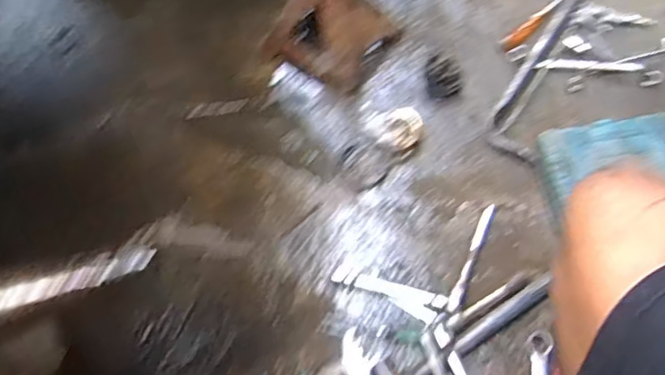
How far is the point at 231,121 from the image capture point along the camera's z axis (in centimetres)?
103.2

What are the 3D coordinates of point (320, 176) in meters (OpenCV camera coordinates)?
(-0.015, -0.020, 0.980)

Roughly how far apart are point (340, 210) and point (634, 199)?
1.779 ft

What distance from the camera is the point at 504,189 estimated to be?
3.075ft

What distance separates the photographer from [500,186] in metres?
0.94

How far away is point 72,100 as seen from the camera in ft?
3.52

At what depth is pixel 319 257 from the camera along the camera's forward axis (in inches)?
35.75

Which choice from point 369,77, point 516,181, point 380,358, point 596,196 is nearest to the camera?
point 596,196

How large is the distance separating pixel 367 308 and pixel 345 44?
42.7 centimetres

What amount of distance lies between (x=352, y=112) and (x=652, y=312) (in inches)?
26.21

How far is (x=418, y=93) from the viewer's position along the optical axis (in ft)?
3.40

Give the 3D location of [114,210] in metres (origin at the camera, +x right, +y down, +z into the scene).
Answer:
(-0.328, 0.033, 0.989)

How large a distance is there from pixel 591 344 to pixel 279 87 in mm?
724

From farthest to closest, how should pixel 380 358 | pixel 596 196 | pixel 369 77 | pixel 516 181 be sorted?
pixel 369 77 > pixel 516 181 > pixel 380 358 > pixel 596 196

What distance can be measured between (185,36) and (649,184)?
0.87 m

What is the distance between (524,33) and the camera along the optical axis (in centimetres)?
102.6

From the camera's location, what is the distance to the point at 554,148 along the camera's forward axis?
2.990ft

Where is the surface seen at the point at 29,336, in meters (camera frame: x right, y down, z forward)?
(-0.362, 0.179, 0.812)

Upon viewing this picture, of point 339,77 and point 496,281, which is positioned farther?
point 339,77

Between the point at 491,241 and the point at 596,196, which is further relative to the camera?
the point at 491,241

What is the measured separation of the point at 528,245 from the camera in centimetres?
89.3

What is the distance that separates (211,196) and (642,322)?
720 millimetres
